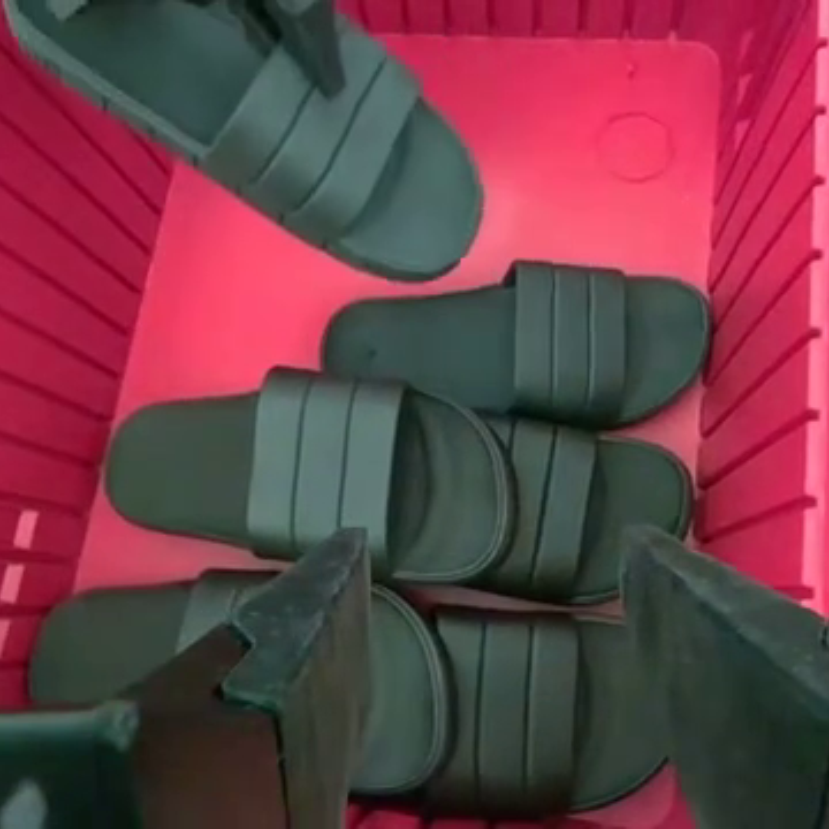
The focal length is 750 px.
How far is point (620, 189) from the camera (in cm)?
50.5
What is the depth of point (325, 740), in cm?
7.5
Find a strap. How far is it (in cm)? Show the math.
Location: (569, 298)
Endpoints: (564, 415), (567, 265)
Apparent size = √((567 - 564)² + (415 - 265)²) = 150 px
True size ≈ 8.8 cm
Distance = focal length × true size / apparent size = 750 × 8.8 / 150 = 44.0 cm
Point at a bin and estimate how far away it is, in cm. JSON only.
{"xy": [67, 288], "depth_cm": 44.8}
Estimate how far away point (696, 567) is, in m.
0.088
